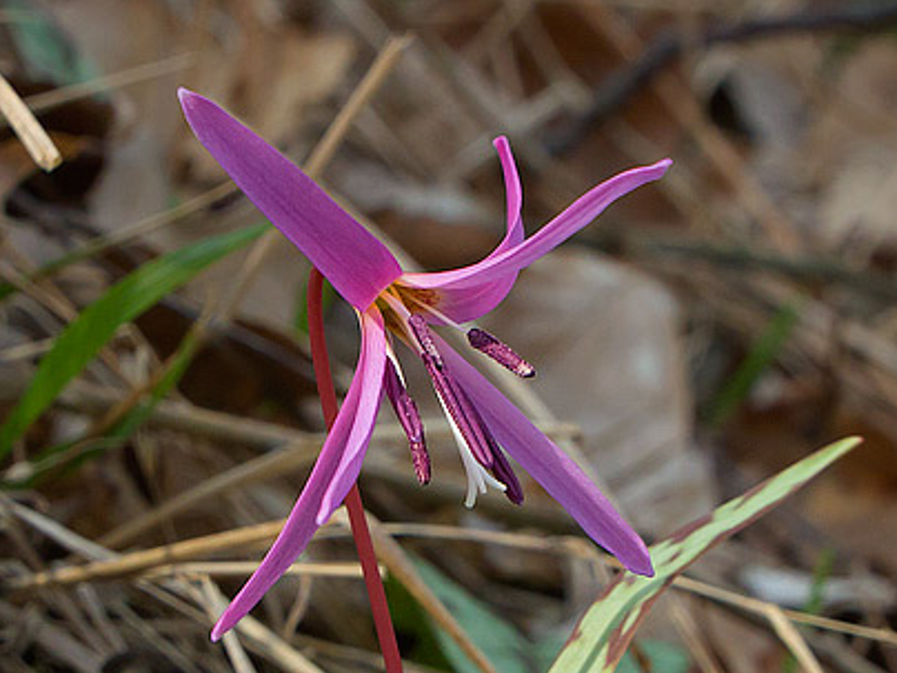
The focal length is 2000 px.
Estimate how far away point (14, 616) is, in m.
0.299
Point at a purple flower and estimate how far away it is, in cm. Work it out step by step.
Position in the image: (427, 336)
Edges: (189, 92), (640, 574)
Span in the image = √((640 - 189)² + (574 - 92)²) = 660 px
Real span ≈ 6.4 cm
Depth = focal length · real span / span in the image = 2000 · 6.4 / 660 = 19.4 cm
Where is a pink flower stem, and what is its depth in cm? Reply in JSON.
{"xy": [378, 607], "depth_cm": 21.0}
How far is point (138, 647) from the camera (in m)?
0.310
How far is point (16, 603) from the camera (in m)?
0.299
